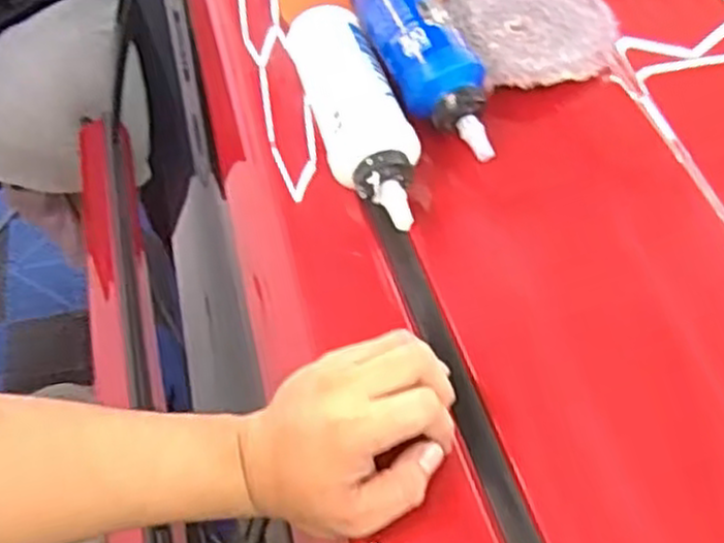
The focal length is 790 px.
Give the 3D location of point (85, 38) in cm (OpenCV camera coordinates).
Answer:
(-62.6, -53.9, 184.5)

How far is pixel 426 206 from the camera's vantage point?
604 mm

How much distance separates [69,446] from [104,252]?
6.295 feet

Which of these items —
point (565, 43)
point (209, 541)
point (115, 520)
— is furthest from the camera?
point (209, 541)

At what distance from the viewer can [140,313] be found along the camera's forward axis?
2.33m

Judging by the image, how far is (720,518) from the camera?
449mm

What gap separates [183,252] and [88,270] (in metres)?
0.26

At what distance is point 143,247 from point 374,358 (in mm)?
1979

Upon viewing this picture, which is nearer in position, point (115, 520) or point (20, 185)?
point (115, 520)

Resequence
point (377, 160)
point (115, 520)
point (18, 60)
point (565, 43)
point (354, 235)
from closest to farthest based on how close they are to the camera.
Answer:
point (115, 520) → point (377, 160) → point (565, 43) → point (18, 60) → point (354, 235)

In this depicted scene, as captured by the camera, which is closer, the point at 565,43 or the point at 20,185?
the point at 565,43

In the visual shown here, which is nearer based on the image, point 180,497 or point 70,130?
point 180,497

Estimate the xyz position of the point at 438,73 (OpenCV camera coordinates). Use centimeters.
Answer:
(5.5, -14.1, 54.6)

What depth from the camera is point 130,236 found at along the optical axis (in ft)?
7.24

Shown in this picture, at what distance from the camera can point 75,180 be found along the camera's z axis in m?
1.99

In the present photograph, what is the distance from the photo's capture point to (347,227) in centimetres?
250.5

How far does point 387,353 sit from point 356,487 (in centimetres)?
7.1

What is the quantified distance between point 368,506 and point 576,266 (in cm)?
22.8

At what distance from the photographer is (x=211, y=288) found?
7.991 feet

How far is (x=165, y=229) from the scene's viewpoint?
7.569 ft

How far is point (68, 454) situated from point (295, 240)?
2.16 metres

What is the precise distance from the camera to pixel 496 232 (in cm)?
55.9

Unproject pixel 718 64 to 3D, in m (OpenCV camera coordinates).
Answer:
(1.110, -0.643, 2.310)
